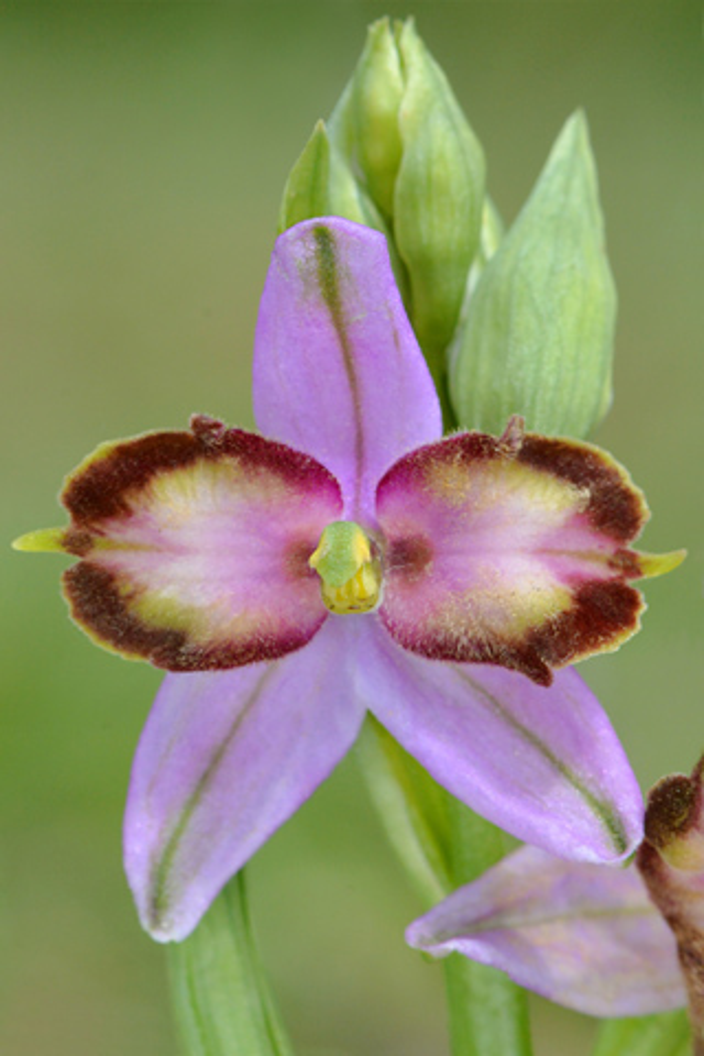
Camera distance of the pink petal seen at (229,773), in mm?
90 millimeters

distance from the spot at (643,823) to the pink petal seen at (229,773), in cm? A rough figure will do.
2 centimeters

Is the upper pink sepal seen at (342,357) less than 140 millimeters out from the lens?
yes

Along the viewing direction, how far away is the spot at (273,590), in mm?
91 millimeters

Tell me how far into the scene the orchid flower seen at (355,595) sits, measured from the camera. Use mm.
90 millimeters

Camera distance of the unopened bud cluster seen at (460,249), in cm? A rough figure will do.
10 centimeters

